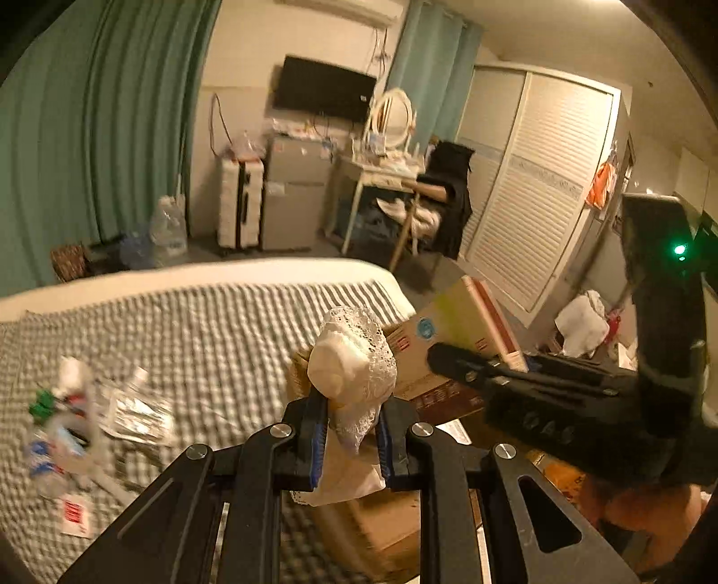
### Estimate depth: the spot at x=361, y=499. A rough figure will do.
28 centimeters

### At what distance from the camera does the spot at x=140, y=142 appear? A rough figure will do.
129 centimeters

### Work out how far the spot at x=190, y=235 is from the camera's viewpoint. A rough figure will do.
186 centimeters

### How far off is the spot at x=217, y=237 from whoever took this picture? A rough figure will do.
167 centimeters

